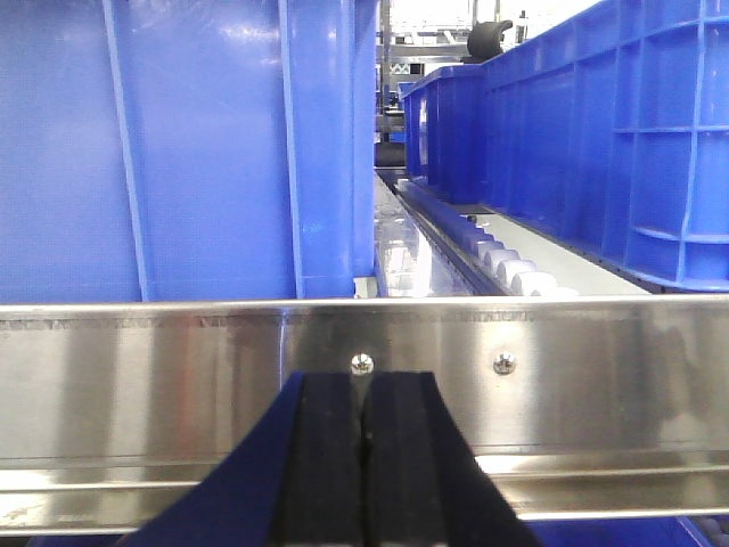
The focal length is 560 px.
Input: Find the distance between the rail at (x=149, y=389) and the camera. Measure in cm. Answer in a sentence.
Output: I'd say 23.7 centimeters.
Input: Where along the depth axis is the spot at pixel (x=25, y=312), counting from the camera? Measure in cm. Answer in a sentence.
Output: I'd say 22.9 centimeters.
Input: How long would a straight line from the rail at (x=149, y=389) to the spot at pixel (x=138, y=366) be? Measure in cm. Tell me briefly.
Output: Around 1.1 centimeters.
Input: What distance separates the spot at pixel (x=121, y=34) from the camera? Measure in cm. Tell me briefly.
Output: 22.1 centimeters from the camera.
